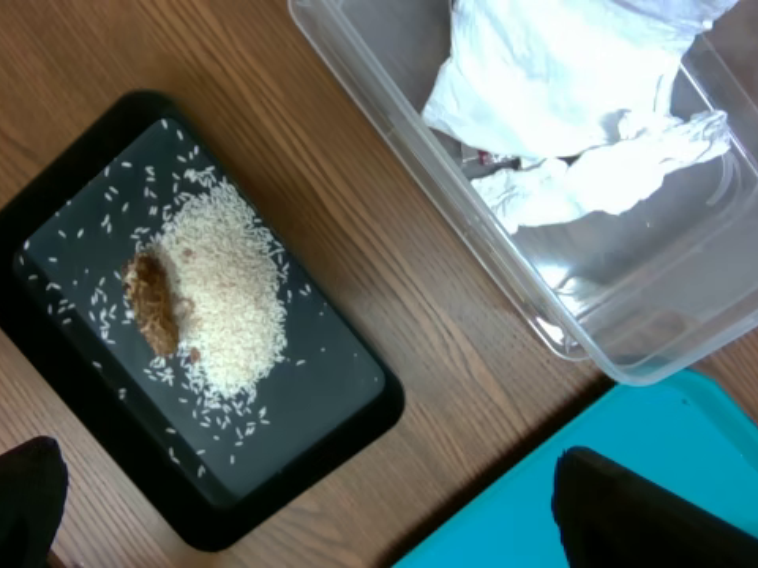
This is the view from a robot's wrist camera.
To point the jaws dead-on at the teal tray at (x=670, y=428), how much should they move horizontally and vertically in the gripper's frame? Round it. Move the gripper 0.25 m right and 0.17 m down.
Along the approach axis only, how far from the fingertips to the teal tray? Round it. Something like 0.20 m.
